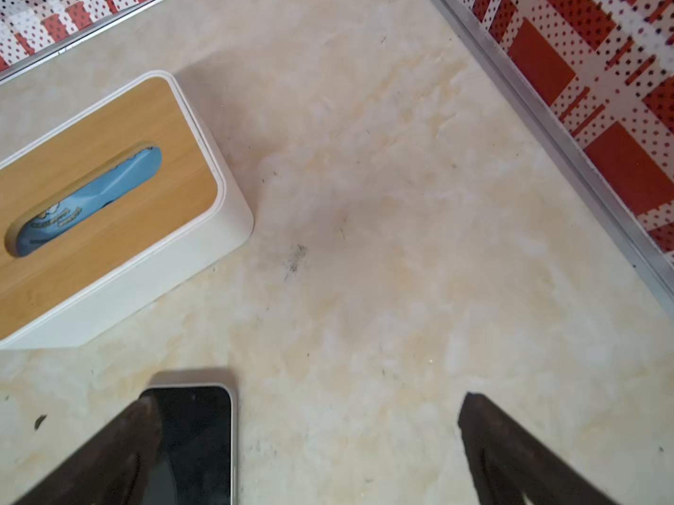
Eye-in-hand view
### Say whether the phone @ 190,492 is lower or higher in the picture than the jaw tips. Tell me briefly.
In the picture, the phone @ 190,492 appears lower than the jaw tips.

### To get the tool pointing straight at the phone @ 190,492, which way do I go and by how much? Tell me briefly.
It needs 7.6 cm to the left and 13.9 cm down.

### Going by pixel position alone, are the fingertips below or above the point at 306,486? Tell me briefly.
The fingertips appear above the point at 306,486 in the image.

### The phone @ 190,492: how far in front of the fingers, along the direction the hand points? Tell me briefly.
The phone @ 190,492 is 5.5 cm ahead.

